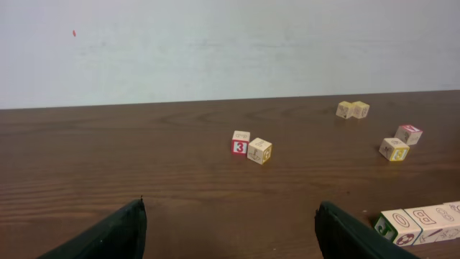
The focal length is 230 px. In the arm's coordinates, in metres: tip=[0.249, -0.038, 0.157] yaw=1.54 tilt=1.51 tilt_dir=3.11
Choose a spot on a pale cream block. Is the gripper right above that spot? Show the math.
Pale cream block: at (397, 226)
Going straight down, the gripper lands: below the picture
Gap right in the picture: about 0.193 m
Gap up in the picture: about 0.106 m
Picture right, in the arm's axes = (cos(yaw), sin(yaw)) = (cos(1.54), sin(1.54)) = (0.031, 1.000)
Picture up, in the arm's axes = (-sin(yaw), cos(yaw)) = (-1.000, 0.031)
Move = gap right * picture right + gap up * picture up = 0.193 * (0.031, 1.000) + 0.106 * (-1.000, 0.031) = (-0.100, 0.196) m
Target = tip + move = (0.249, -0.038) + (-0.100, 0.196) = (0.149, 0.158) m
Distance to move = sqrt((-0.100)^2 + 0.196^2) = 0.220 m
Lined up (within 0.02 m)? 0.220 >= 0.02, so no
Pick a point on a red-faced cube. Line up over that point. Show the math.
Red-faced cube: at (240, 140)
Going straight down, the gripper lands: below the picture
Gap right in the picture: about 0.021 m
Gap up in the picture: about 0.276 m
Picture right, in the arm's axes = (cos(yaw), sin(yaw)) = (cos(1.54), sin(1.54)) = (0.031, 1.000)
Picture up, in the arm's axes = (-sin(yaw), cos(yaw)) = (-1.000, 0.031)
Move = gap right * picture right + gap up * picture up = 0.021 * (0.031, 1.000) + 0.276 * (-1.000, 0.031) = (-0.275, 0.030) m
Target = tip + move = (0.249, -0.038) + (-0.275, 0.030) = (-0.026, -0.008) m
Distance to move = sqrt((-0.275)^2 + 0.030^2) = 0.277 m
Already lined up (within 0.02 m)? 0.277 >= 0.02, so no
